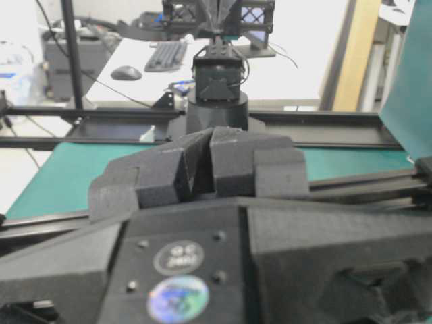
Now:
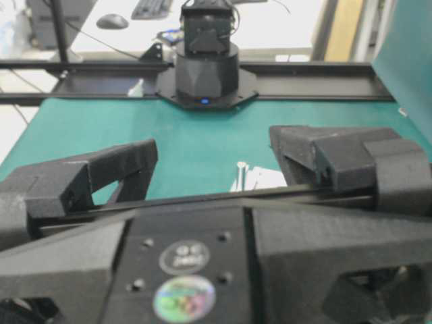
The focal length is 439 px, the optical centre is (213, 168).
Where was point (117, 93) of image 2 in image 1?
[128, 138]
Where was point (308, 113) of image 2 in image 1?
[317, 160]
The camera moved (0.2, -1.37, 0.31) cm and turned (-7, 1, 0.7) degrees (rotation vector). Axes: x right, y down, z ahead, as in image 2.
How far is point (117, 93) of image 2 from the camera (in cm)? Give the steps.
Match in image 1: (128, 138)
Lens distortion: small
Corrected for the turn = (128, 138) rotated by (7, -1, -0.7) degrees = (118, 84)
Shift in y = 84 − 93 = -9 px, too small to triangulate
Estimated depth ≈ 72.2 cm
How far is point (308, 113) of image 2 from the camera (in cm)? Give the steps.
Match in image 1: (317, 160)
Lens distortion: small
Corrected for the turn = (317, 160) rotated by (7, -1, -0.7) degrees = (309, 105)
Shift in y = 105 − 113 = -8 px, too small to triangulate
Estimated depth ≈ 72.2 cm
